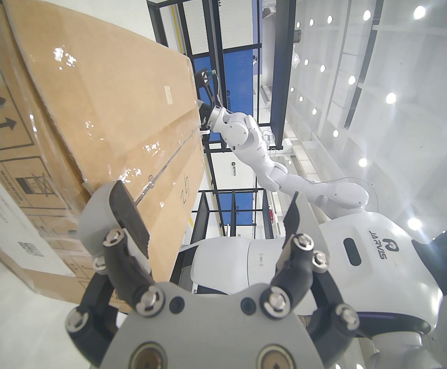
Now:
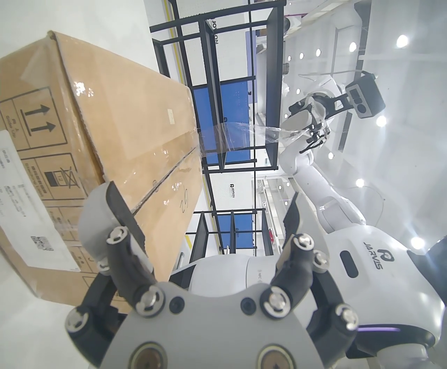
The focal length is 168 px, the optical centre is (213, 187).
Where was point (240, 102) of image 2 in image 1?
[244, 73]
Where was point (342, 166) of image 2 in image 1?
[346, 144]
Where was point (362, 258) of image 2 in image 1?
[366, 247]
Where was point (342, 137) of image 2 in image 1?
[349, 114]
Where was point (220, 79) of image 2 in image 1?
[224, 46]
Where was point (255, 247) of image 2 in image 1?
[254, 224]
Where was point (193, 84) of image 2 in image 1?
[193, 52]
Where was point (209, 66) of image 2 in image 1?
[211, 32]
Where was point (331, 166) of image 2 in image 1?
[335, 145]
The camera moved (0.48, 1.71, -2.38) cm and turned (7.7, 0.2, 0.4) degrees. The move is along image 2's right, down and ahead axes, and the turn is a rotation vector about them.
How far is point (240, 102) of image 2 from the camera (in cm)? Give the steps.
Match in image 1: (244, 73)
Lens distortion: small
With the camera's turn undone = (244, 73) rotated by (-7.7, -0.2, -0.4) degrees = (240, 103)
Disparity in y = 103 - 102 = 1 px, too small to triangulate
Depth ≈ 275.9 cm
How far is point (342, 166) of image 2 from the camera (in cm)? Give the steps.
Match in image 1: (346, 144)
Lens distortion: too large to triangulate
Depth ≈ 470.0 cm
